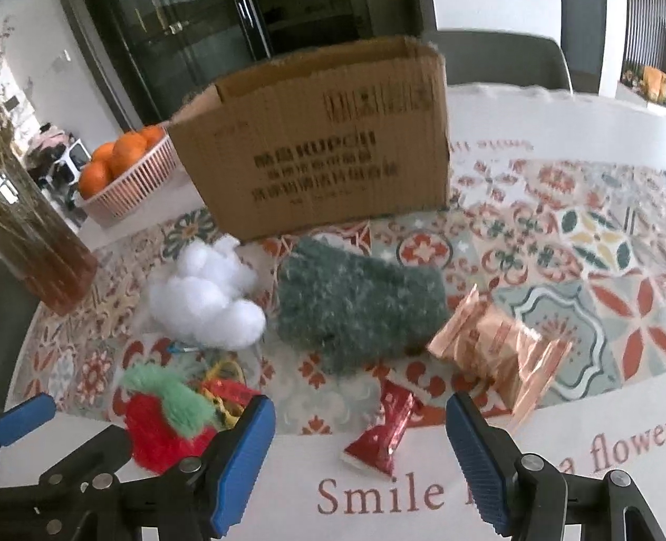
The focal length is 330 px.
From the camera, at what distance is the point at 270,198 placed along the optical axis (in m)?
0.299

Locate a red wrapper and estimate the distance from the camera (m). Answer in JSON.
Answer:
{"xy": [383, 439], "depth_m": 0.172}

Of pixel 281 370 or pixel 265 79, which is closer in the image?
pixel 281 370

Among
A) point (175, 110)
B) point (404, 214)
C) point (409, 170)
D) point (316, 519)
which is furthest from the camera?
point (175, 110)

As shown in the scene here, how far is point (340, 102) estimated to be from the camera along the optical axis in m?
0.226

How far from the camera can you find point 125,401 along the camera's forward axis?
0.256 m

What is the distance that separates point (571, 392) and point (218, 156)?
1.096 ft

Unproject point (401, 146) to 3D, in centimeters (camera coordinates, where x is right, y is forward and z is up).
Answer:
(5.5, 25.4, 10.5)

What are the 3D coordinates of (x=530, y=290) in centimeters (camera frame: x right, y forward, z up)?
(15.9, 22.9, -1.2)

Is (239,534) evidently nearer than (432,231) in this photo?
Yes

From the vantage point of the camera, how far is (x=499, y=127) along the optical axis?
403mm

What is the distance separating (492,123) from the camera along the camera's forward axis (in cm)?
41.3

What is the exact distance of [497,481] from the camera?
0.057 metres

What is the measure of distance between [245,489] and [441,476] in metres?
0.141

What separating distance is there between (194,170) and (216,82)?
15.2 cm

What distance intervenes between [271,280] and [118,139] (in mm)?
481

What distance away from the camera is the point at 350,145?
0.256 m

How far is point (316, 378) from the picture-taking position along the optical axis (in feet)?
0.748
